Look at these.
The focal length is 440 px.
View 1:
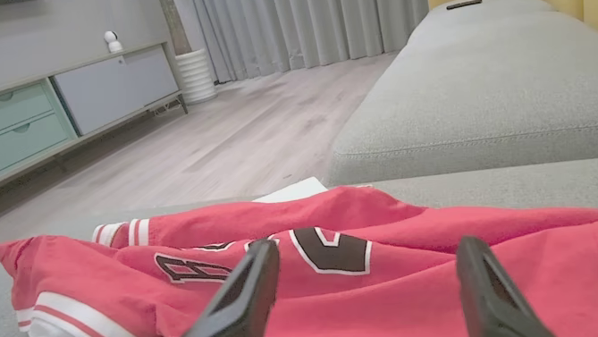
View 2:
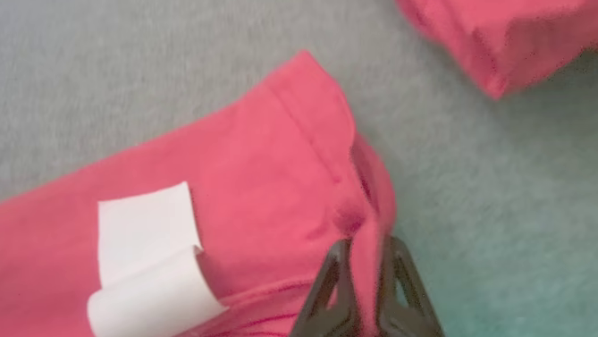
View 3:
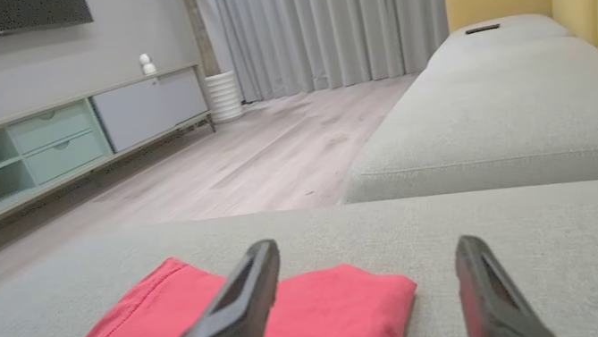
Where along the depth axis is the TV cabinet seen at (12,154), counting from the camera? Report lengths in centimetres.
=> 217 cm
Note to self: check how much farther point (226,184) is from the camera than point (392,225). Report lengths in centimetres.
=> 168 cm
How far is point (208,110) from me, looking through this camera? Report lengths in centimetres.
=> 346 cm
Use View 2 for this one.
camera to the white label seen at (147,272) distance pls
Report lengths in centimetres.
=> 11 cm
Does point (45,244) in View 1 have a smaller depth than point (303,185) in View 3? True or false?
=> True
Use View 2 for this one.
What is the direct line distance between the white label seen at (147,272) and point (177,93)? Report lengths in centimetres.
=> 9 cm
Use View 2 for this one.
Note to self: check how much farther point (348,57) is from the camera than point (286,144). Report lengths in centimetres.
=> 3 cm
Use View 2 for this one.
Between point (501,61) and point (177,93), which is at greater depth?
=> Point (177,93)
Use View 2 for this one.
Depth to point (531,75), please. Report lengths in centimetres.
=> 11 cm
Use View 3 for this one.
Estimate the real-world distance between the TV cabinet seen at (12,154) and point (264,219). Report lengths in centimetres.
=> 206 cm
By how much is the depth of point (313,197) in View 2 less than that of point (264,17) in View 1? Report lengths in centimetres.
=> 394 cm
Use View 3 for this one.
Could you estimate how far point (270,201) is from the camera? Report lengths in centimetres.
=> 171 cm
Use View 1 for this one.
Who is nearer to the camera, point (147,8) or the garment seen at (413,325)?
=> The garment seen at (413,325)
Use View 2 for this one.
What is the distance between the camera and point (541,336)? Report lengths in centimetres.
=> 10 cm
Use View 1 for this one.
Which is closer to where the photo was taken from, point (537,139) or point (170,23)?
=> Point (537,139)
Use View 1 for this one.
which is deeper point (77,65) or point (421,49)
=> Point (77,65)
